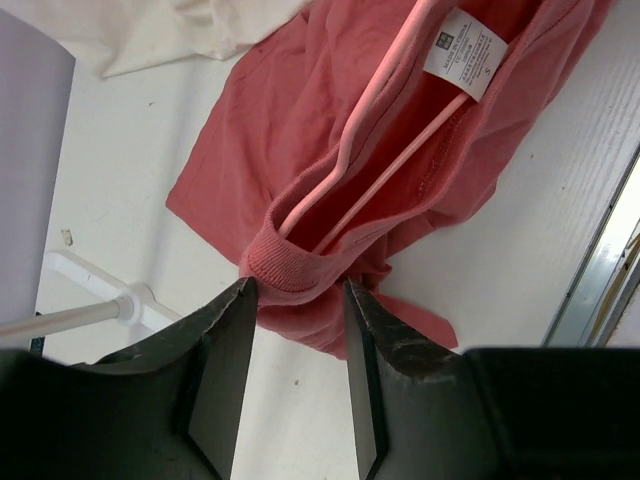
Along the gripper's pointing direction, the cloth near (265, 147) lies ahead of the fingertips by 28 cm.
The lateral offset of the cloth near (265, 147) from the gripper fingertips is 5 cm left.
